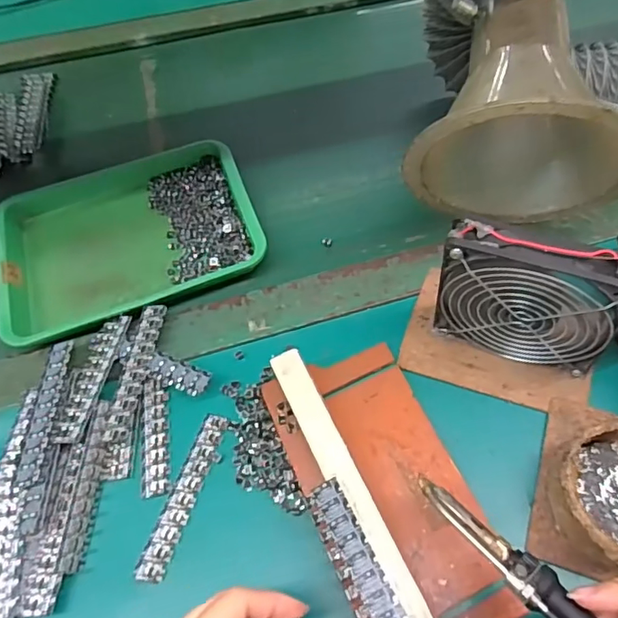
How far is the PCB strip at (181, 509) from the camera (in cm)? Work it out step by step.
Edges: (222, 417), (144, 582)
Real span ≈ 12.4 cm
Apparent span = sqrt((222 - 144)^2 + (582 - 417)^2) = 183 px
Focal length ≈ 520 px
Depth = focal length * real span / apparent span = 520 * 12.4 / 183 = 35.2 cm
